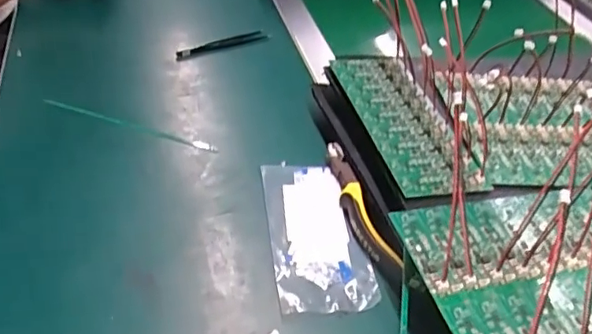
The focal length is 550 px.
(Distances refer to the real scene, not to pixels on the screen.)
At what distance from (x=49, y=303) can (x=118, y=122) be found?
0.215 meters

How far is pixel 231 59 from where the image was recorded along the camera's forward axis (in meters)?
0.672

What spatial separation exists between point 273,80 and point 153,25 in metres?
0.213

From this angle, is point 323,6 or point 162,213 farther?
point 323,6

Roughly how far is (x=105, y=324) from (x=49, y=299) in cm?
4.5

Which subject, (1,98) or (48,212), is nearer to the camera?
(48,212)

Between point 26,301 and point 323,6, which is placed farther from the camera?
point 323,6

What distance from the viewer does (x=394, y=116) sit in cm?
51.5

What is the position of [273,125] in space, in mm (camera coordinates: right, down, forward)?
(-23, -43, 572)

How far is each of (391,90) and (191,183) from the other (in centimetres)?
21.4

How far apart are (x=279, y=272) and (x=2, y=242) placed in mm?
212

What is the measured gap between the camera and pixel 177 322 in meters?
0.407

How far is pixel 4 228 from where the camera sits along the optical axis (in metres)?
0.430

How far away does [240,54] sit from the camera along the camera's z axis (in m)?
0.681

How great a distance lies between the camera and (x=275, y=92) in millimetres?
617

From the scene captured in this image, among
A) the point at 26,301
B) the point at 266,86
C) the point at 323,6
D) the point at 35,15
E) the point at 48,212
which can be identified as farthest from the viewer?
the point at 323,6

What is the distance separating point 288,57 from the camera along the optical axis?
66.7 cm

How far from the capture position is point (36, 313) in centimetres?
38.8

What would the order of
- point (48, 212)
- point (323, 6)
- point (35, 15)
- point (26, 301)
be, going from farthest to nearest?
point (323, 6)
point (35, 15)
point (48, 212)
point (26, 301)

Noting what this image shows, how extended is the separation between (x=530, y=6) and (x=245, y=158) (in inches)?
29.58

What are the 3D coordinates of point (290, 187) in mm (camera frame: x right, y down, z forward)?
(-5, 19, 514)

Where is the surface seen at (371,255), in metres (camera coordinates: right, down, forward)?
(0.063, 0.074, 0.460)

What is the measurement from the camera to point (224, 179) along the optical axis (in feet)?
1.685
